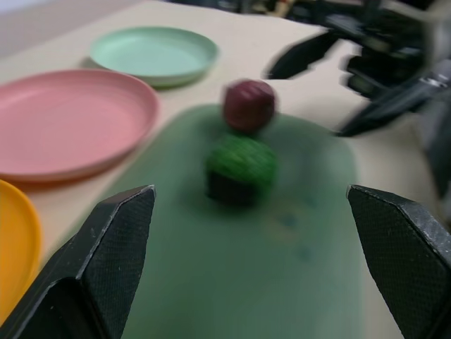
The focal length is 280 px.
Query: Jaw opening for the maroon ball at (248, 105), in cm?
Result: Approx. 5.3 cm.
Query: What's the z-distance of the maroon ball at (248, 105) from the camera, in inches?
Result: Approx. 10.7 in.
